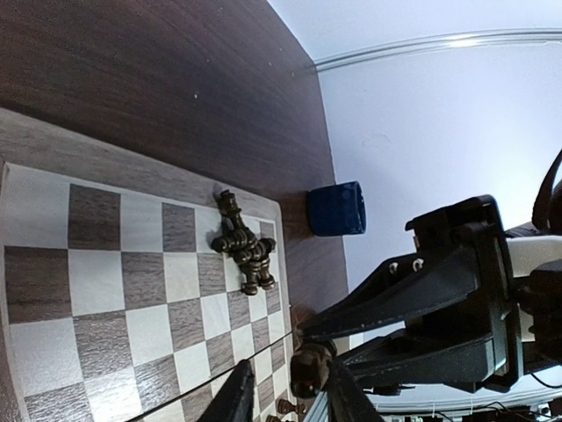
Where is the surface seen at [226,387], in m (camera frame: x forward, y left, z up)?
(0.073, 0.018, -0.047)

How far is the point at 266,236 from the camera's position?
0.943 feet

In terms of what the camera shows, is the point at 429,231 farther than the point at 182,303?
No

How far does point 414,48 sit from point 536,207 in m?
0.729

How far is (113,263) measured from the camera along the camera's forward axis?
0.417 feet

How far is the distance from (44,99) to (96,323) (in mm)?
120

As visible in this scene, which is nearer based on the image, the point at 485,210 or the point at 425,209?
the point at 485,210

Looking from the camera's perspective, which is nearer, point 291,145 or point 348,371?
point 348,371

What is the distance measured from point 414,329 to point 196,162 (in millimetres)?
204

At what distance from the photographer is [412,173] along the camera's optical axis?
0.701m

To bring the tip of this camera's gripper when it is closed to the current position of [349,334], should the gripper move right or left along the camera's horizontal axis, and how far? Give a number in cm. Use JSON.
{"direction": "right", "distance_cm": 2.3}

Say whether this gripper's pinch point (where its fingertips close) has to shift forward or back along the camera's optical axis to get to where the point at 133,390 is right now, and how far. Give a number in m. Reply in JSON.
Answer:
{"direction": "forward", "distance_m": 0.027}

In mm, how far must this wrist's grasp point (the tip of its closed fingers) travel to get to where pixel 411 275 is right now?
60

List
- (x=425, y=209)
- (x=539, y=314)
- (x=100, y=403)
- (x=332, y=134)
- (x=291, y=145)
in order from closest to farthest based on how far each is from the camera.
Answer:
(x=539, y=314), (x=100, y=403), (x=291, y=145), (x=425, y=209), (x=332, y=134)

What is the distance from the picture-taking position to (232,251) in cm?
22.0

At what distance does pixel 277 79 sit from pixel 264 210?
10.26 inches

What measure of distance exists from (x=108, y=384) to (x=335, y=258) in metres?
0.552

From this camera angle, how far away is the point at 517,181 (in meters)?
0.594

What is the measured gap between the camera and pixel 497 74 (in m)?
0.600

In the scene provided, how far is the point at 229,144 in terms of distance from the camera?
289 millimetres

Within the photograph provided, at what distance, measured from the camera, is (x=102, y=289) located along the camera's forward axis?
0.118 m

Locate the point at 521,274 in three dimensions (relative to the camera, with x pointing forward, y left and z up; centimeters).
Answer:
(10.8, -10.9, -2.6)

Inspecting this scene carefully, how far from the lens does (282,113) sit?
43.9 centimetres

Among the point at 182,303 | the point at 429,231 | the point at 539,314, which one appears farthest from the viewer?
the point at 182,303

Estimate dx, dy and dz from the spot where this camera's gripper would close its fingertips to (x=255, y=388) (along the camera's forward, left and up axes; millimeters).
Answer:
(133, 30, -91)

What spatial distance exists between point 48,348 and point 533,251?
21.3cm

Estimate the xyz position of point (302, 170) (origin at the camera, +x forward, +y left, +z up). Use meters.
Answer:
(0.491, -0.023, 0.082)
